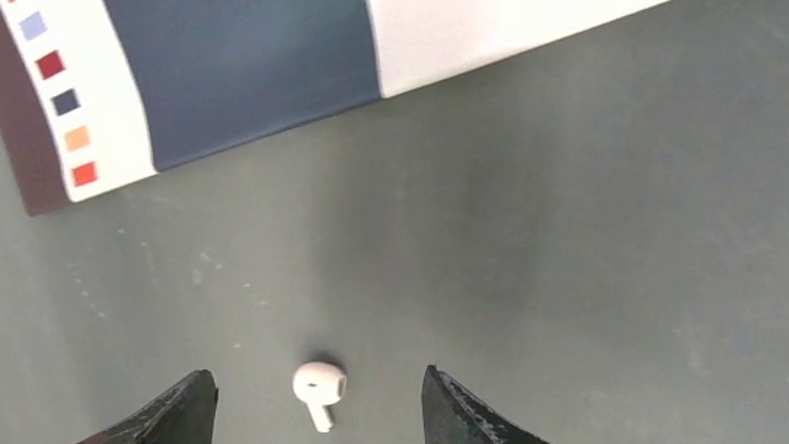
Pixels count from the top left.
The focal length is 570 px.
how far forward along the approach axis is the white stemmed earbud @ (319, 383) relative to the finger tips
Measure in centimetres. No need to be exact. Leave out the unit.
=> 3
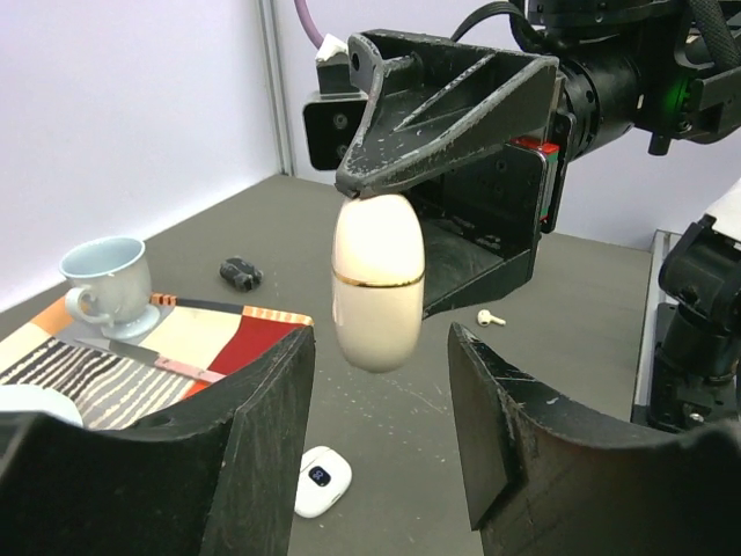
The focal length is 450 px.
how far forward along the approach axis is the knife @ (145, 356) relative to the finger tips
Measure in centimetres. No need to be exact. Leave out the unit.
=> 17
